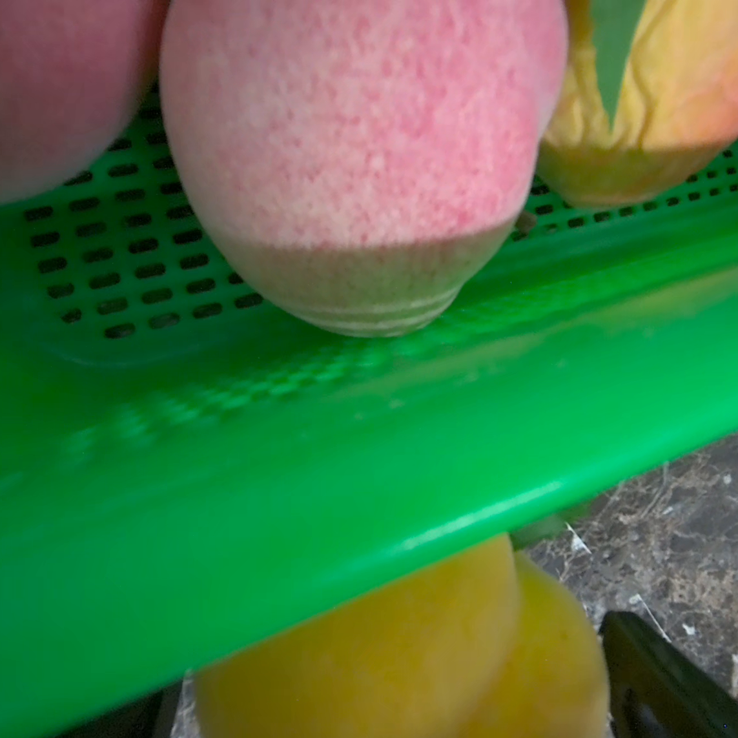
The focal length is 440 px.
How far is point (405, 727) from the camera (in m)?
0.062
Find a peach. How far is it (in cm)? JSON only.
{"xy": [358, 119], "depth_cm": 6.2}
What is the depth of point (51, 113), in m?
0.079
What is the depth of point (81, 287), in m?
0.117
